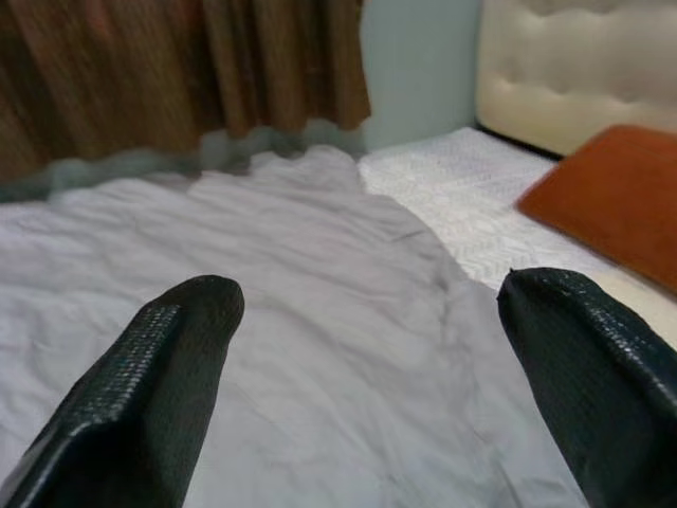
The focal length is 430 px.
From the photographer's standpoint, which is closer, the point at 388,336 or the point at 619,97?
the point at 388,336

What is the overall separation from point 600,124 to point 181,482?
0.980 meters

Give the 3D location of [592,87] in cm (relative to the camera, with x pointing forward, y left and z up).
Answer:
(83.3, -50.2, 32.6)

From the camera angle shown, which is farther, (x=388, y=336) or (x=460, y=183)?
(x=460, y=183)

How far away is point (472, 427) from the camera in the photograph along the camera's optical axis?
0.397m

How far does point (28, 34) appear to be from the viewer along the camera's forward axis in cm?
82.9

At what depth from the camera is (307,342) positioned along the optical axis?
1.710 feet

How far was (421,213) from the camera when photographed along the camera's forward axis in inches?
33.05

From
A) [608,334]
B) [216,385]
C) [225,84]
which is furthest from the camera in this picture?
[225,84]

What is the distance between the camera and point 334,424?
0.413 metres

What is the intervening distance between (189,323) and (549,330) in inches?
2.63

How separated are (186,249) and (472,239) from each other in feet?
1.667

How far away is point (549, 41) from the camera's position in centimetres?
89.2

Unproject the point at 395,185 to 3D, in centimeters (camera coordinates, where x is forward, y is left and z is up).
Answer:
(96.0, -12.4, 14.9)

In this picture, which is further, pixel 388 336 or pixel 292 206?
pixel 292 206

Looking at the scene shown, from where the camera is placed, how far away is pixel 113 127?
96.0cm

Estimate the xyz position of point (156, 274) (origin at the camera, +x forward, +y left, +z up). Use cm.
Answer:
(70.4, 30.4, -3.7)

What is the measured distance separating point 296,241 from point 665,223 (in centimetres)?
54.5

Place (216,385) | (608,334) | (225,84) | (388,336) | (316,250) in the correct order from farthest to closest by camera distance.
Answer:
(225,84), (316,250), (388,336), (216,385), (608,334)

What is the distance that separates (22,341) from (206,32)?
0.670m

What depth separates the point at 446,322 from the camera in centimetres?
52.3

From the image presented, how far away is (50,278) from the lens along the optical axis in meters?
0.713

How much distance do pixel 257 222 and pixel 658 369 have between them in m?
0.790
